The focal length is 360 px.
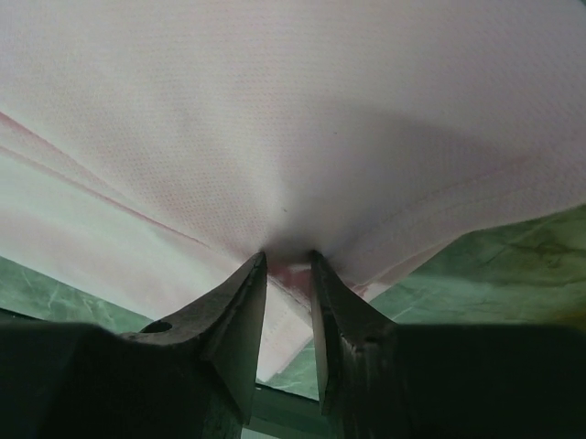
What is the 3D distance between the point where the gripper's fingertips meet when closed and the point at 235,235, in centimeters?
2.4

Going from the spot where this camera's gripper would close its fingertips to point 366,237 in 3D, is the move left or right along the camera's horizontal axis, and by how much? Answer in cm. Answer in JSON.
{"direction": "right", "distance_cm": 3.1}

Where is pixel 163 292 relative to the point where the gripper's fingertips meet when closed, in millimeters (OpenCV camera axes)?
(-70, 22, 47)

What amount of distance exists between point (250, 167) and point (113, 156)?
5.9cm

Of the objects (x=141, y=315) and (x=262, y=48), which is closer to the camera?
(x=262, y=48)

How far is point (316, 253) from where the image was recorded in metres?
0.14

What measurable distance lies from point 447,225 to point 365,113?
48mm

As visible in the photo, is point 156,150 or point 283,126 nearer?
point 283,126

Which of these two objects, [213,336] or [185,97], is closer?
[213,336]

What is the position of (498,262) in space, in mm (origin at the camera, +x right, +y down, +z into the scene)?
(71, 16, 129)

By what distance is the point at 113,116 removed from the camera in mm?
133

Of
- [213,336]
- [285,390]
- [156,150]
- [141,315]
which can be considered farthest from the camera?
[285,390]

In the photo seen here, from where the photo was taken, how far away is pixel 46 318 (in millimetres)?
291

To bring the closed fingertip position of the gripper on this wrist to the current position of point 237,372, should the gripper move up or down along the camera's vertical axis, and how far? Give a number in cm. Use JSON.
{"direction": "down", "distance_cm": 2.0}

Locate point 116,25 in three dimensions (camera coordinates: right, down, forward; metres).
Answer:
(-0.057, -0.059, 0.110)

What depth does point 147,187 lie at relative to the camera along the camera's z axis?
0.15 meters

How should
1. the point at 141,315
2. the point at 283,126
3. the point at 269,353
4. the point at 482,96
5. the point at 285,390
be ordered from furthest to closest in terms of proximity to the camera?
the point at 285,390, the point at 141,315, the point at 269,353, the point at 283,126, the point at 482,96

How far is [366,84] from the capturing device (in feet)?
0.33

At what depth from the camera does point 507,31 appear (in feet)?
0.27

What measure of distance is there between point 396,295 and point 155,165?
114 millimetres

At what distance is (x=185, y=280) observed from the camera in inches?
7.23

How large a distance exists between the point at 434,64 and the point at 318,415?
0.28 m

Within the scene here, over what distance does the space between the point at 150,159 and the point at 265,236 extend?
0.05 metres

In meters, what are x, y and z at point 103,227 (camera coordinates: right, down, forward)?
(-0.096, 0.005, 0.176)

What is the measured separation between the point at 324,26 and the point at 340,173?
45 millimetres

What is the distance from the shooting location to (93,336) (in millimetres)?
35

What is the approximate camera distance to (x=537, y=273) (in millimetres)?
128
